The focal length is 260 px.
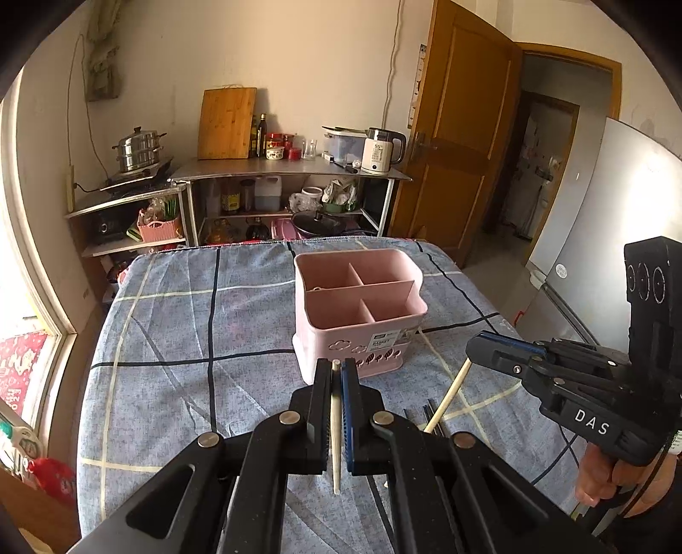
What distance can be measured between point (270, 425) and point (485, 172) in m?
1.972

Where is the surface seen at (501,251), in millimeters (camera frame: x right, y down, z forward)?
(1904, -547, 2598)

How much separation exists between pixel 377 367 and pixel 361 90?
165.7cm

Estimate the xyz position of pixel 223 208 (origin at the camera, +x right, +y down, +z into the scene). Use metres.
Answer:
(-0.680, -0.534, 1.387)

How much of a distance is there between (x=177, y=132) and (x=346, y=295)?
1.569m

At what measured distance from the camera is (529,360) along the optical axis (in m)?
0.121

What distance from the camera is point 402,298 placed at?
0.339 m

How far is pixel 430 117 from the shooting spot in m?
1.140

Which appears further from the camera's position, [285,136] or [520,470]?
[285,136]

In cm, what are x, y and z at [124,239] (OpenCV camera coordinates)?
(-112.5, -31.3, 101.6)

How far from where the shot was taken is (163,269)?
0.457 m

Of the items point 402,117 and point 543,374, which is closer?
point 543,374

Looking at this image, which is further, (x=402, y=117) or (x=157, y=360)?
(x=402, y=117)

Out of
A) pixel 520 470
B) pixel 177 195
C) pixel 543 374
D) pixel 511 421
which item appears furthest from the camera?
pixel 177 195

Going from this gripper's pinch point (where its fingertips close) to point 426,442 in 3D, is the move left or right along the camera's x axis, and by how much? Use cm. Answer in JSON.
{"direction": "right", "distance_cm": 2.9}

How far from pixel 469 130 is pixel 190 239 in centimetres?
171.8

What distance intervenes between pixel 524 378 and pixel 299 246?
53.0cm

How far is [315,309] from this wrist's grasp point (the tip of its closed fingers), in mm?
168

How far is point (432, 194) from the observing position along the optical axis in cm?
148.8

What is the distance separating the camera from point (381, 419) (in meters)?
0.079

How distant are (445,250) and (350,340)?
1.792 m

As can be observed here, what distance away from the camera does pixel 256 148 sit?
1.290 m

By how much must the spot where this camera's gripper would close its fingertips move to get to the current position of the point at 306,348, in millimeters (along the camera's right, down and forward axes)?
(-38, 25, 181)

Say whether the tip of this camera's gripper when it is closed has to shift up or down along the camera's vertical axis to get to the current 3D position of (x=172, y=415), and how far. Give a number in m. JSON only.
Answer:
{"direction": "down", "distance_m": 0.111}

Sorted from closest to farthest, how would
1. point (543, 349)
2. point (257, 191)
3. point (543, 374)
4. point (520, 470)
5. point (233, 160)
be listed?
1. point (543, 374)
2. point (543, 349)
3. point (520, 470)
4. point (233, 160)
5. point (257, 191)

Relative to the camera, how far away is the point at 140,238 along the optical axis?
102.3 cm

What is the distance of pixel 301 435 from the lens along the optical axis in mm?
75
